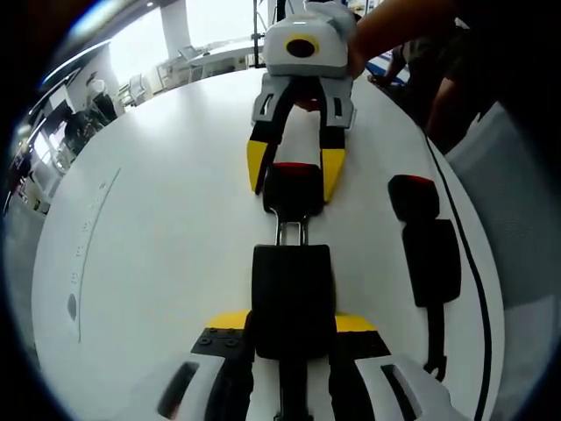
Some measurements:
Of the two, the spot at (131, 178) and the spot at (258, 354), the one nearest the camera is the spot at (258, 354).
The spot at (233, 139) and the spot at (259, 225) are 0.138m apart.
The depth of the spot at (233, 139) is 0.219m.
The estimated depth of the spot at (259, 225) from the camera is 0.157m.
